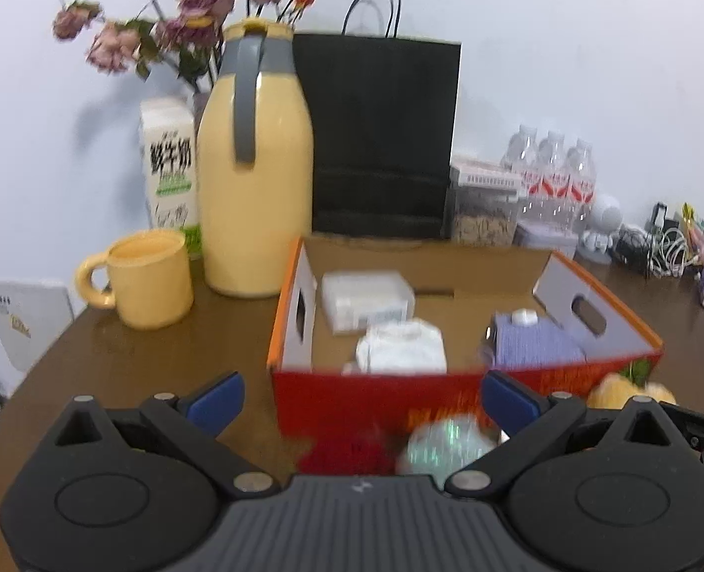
Need to know if the purple cloth at (535, 345) is further from the camera than the point at (520, 58).
no
Which sits further from the lens, the milk carton at (169, 164) or the yellow thermos at (256, 173)?
milk carton
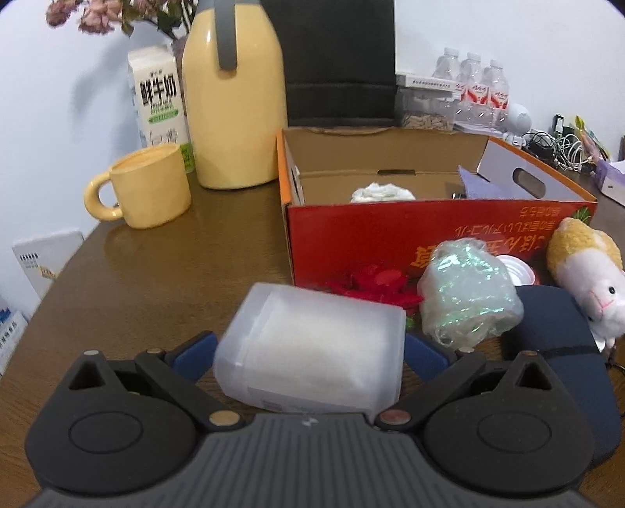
Need to know if the red flower at (375, 281) is further from the camera than the yellow mug at (149, 188).
no
Which sits further from the lens, the translucent white plastic box at (313, 344) or the red cardboard box at (391, 238)?
red cardboard box
